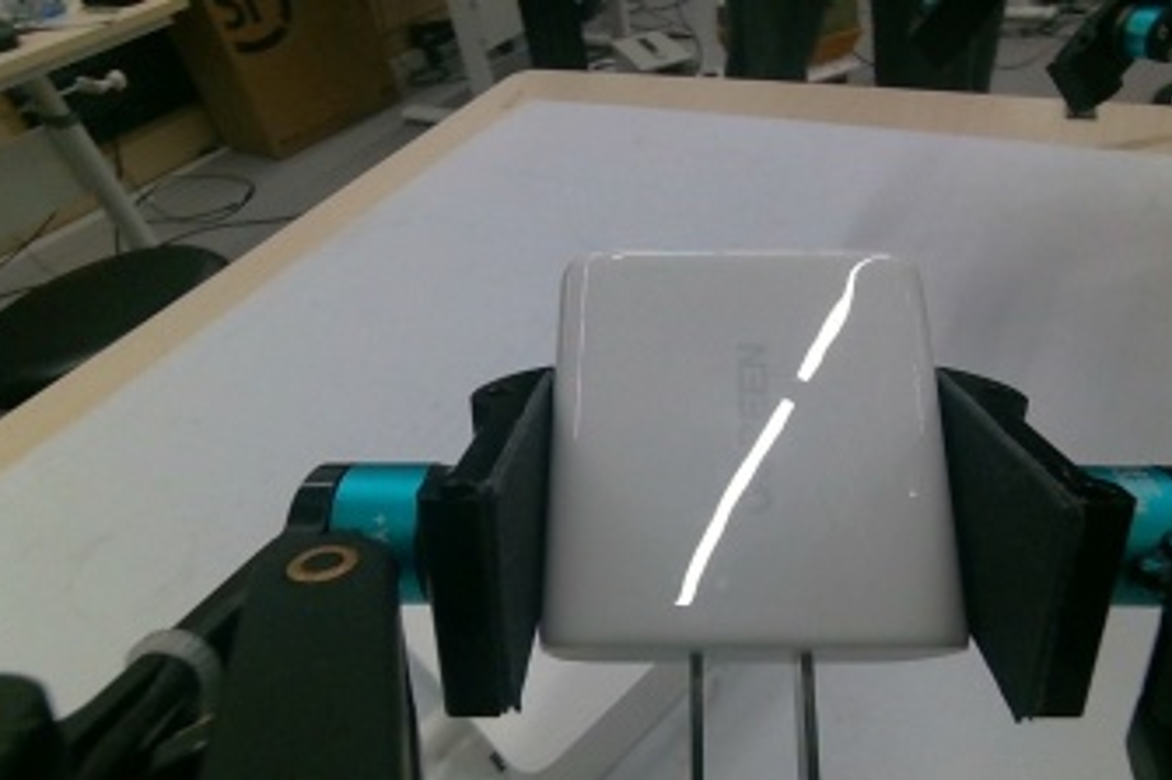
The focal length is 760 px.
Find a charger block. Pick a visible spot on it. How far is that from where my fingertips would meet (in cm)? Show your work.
Where the fingertips would meet: at (736, 470), depth ≈ 11.4 cm
Charger block: at (750, 533), depth ≈ 8.9 cm
Forward = object depth - fingertip depth = 8.9 - 11.4 = -2.5 cm
Right of the fingertips ≈ 0.0 cm
Down from the fingertips ≈ 0.6 cm
Distance = √(forward² + right² + down²) = √((-2.5)² + 0.0² + 0.6²) = 2.6 cm
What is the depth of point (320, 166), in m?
2.274
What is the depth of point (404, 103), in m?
2.579
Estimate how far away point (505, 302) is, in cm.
42.2
